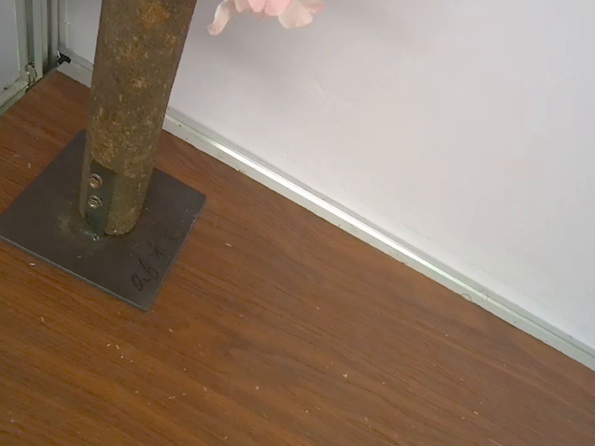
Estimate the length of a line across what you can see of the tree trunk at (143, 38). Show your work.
True span ≈ 5.0 cm
Edges: (99, 32), (183, 44)
Span in pixels = sqrt((183 - 99)^2 + (44 - 32)^2) = 85 px
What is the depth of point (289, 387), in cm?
37.8
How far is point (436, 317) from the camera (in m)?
0.493
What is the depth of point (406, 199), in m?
0.510
